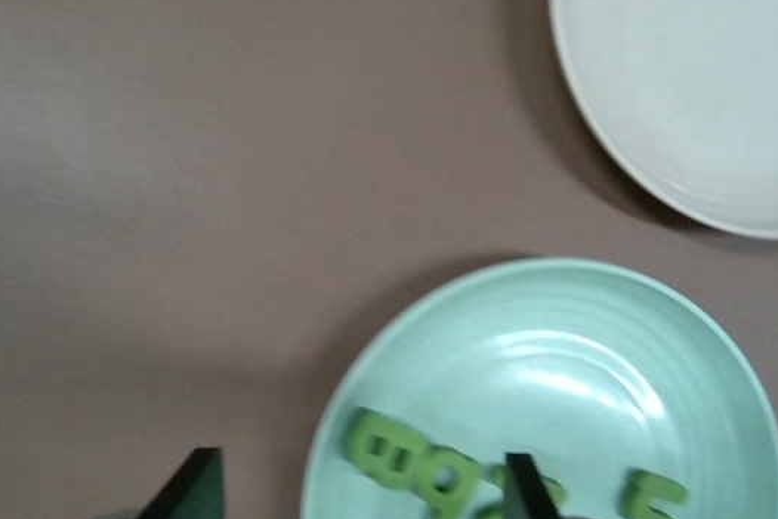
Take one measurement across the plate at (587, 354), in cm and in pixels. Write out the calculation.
Real span ≈ 19.2 cm
Edge pixels: (308, 459), (773, 411)
Apparent span = √((773 - 308)² + (459 - 411)²) = 467 px
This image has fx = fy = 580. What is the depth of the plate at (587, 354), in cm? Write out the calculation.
Distance = focal length · real span / apparent span = 580 · 19.2 / 467 = 23.8 cm
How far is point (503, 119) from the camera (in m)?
0.250
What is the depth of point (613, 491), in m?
0.248
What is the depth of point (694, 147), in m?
0.259
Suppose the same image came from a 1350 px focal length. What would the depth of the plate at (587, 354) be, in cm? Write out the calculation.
Distance = focal length · real span / apparent span = 1350 · 19.2 / 467 = 55.5 cm
